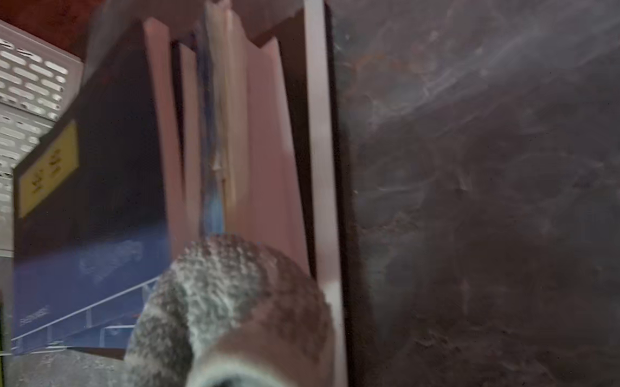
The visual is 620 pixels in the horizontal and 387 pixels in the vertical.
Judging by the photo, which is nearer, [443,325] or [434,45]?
[443,325]

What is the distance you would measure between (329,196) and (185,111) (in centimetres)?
8.0

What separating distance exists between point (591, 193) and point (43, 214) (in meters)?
0.271

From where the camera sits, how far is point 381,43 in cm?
20.1

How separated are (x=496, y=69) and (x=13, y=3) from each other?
2.125 ft

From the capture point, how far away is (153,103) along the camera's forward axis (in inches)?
6.12

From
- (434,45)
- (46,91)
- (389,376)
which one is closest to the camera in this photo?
(389,376)

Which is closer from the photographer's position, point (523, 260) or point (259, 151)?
point (523, 260)

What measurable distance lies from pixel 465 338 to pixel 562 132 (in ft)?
0.257

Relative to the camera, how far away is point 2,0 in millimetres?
469

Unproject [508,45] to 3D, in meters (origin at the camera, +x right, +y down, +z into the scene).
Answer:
(0.078, -0.056, 0.168)

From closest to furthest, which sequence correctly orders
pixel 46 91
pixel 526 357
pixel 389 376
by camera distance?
pixel 526 357, pixel 389 376, pixel 46 91

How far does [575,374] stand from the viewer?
0.136 meters

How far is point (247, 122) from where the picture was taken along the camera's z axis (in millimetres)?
162

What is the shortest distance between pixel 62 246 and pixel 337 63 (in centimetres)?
18.5

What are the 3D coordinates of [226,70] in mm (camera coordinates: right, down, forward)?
(-38, -51, 158)

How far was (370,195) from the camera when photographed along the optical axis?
7.31 inches

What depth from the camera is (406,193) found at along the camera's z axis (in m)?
0.177

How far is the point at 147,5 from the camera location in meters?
0.375

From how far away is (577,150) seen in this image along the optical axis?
0.486 feet

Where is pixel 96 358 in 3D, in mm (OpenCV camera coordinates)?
(-188, 137, 291)

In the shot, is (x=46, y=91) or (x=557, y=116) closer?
(x=557, y=116)

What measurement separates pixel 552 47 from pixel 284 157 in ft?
0.381
